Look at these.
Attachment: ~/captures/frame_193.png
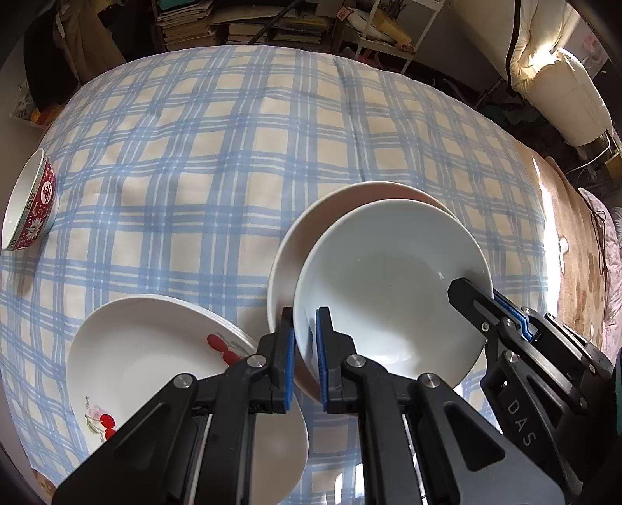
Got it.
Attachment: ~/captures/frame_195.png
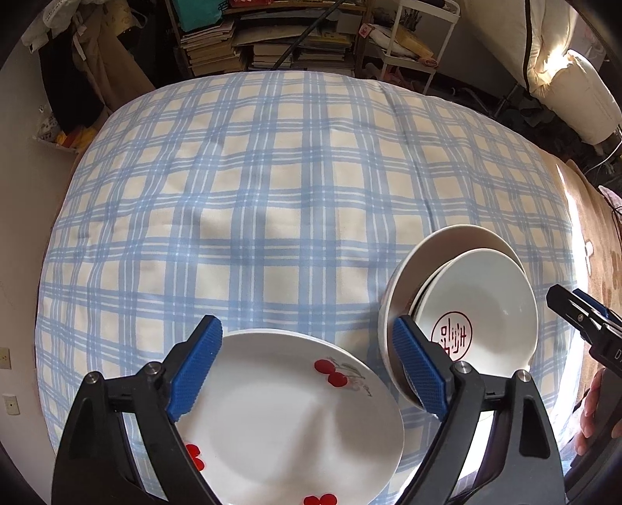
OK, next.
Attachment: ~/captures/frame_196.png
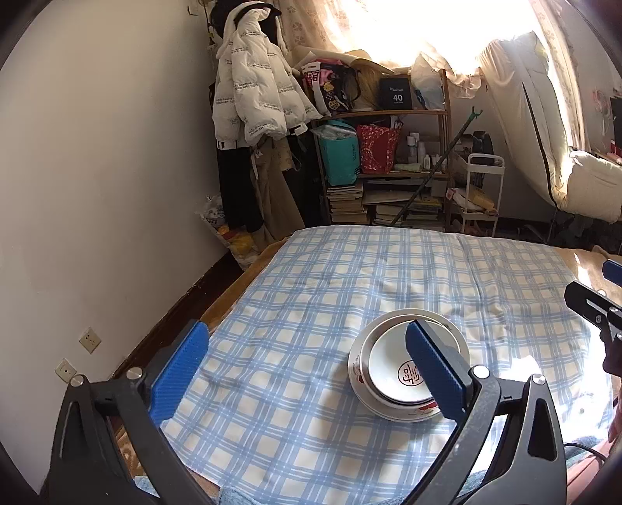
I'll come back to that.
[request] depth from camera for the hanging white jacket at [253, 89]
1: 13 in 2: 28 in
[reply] 2
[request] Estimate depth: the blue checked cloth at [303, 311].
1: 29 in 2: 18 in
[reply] 2
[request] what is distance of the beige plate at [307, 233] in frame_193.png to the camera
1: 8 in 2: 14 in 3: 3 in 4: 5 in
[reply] 4
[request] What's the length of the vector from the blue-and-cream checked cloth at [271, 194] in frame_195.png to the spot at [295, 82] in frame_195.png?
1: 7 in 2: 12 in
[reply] 1
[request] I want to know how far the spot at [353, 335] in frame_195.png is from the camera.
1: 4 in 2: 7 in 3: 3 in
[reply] 2
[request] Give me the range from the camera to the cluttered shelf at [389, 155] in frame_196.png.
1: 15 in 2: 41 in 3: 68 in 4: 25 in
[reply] 2
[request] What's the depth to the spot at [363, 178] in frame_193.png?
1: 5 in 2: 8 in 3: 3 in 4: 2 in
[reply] 2
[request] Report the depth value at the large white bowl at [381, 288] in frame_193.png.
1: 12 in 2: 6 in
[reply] 2
